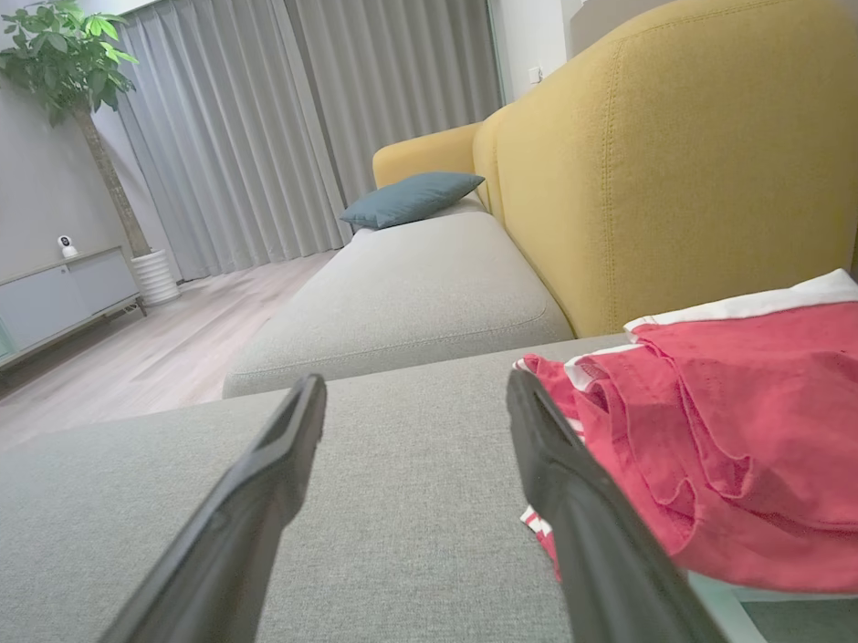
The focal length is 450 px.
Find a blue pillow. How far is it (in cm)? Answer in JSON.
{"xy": [428, 192], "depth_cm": 171.3}
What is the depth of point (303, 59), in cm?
335.2
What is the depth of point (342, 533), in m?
0.26
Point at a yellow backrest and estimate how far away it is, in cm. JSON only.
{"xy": [679, 151], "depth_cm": 47.0}
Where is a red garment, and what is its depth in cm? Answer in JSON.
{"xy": [793, 448], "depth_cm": 18.2}
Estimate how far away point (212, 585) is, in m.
0.06
